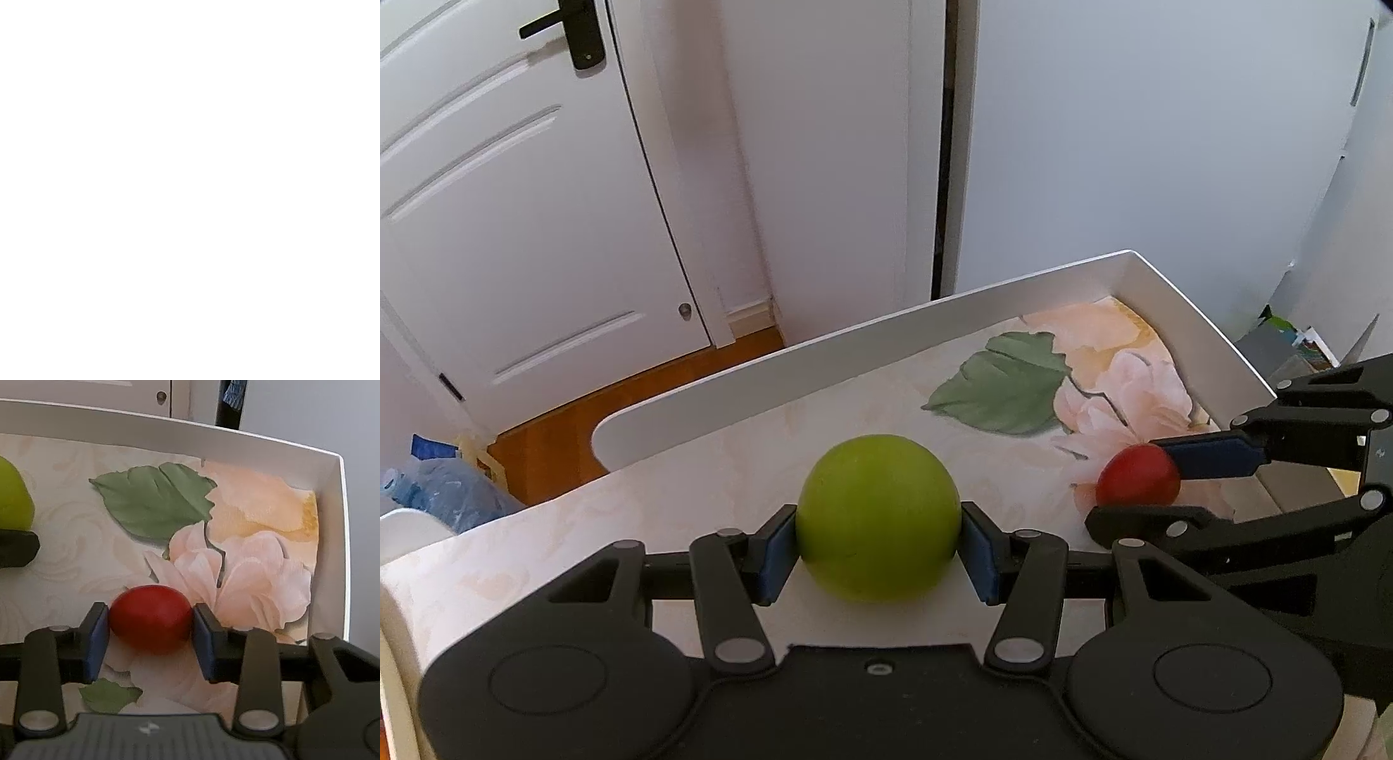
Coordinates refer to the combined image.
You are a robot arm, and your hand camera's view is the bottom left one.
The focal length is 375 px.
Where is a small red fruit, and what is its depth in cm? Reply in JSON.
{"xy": [151, 619], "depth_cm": 12.9}
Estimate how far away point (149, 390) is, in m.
1.206
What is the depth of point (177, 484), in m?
0.201
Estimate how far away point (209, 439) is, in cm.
19.4
